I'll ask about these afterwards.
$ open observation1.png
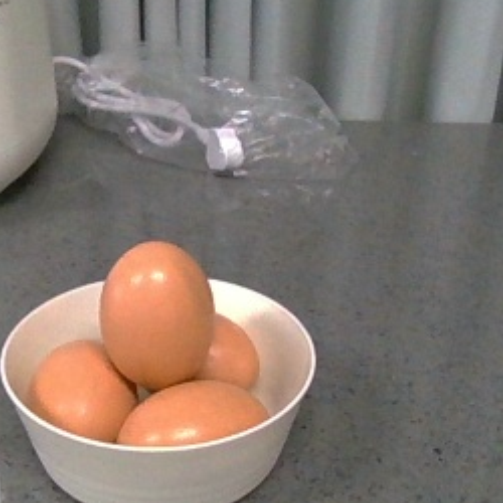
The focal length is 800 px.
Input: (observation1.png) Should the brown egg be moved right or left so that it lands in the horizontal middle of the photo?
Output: right
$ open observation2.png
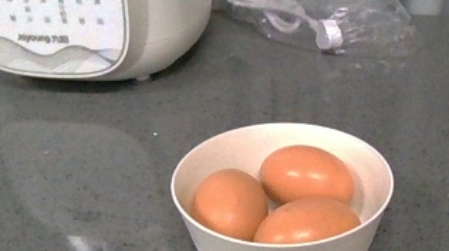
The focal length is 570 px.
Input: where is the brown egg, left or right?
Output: right
